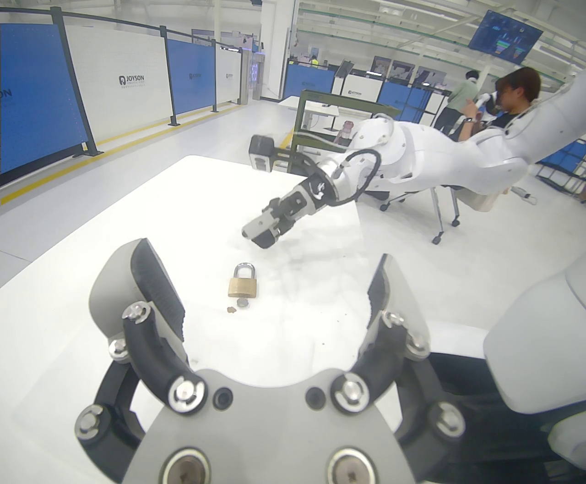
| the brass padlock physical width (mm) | 42 |
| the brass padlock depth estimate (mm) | 354 |
